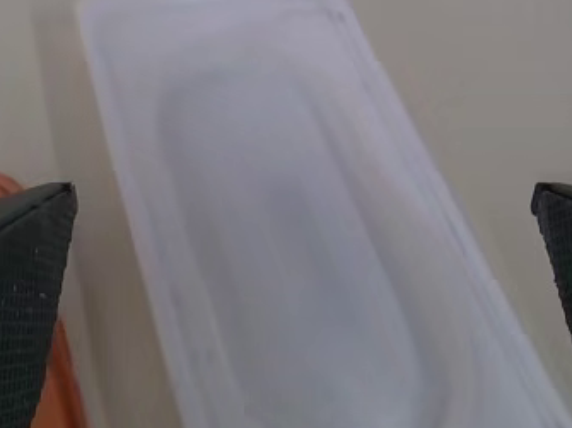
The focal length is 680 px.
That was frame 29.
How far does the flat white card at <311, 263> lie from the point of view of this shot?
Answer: 18.5 cm.
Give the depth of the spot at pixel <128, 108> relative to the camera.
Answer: 19.2 cm.
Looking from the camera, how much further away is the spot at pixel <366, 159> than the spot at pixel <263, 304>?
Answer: 3.1 cm.
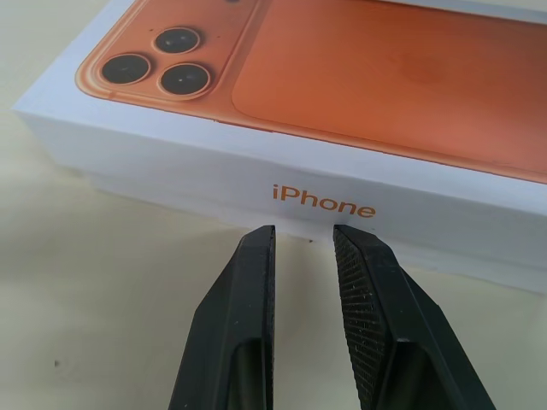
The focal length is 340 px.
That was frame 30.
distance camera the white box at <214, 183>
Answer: 9.8 cm.
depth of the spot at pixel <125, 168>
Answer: 10.4 cm.
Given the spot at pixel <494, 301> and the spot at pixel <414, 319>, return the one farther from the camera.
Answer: The spot at pixel <494, 301>.
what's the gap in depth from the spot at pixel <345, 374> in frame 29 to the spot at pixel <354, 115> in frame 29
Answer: 4.0 cm.
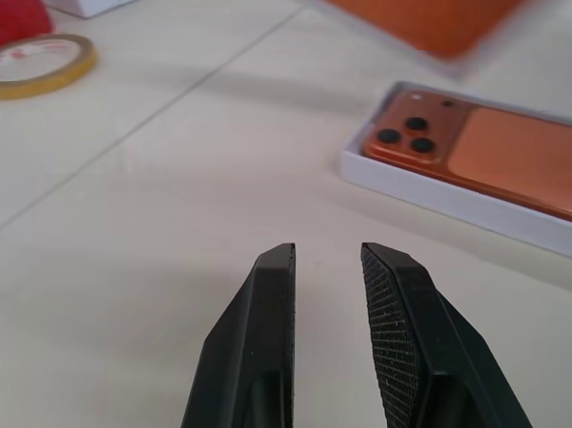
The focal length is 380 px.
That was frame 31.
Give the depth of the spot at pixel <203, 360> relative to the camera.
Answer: 6.3 cm.
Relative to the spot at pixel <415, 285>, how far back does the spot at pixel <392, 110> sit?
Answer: 16.6 cm.
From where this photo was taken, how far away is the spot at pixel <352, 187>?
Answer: 23.1 cm.
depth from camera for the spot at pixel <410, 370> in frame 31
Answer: 6.2 cm.
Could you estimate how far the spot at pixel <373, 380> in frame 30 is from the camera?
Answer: 6.3 cm.
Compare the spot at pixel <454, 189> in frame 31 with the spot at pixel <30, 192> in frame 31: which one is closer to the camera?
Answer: The spot at pixel <454, 189> in frame 31.
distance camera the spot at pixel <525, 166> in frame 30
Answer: 8.3 cm.
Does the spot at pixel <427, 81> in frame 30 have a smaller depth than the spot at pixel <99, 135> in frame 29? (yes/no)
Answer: Yes.
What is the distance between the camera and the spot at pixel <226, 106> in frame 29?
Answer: 20.3 cm.
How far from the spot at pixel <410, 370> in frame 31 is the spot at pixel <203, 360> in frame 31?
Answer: 3.4 cm.
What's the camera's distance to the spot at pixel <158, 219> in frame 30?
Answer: 11.9 cm.
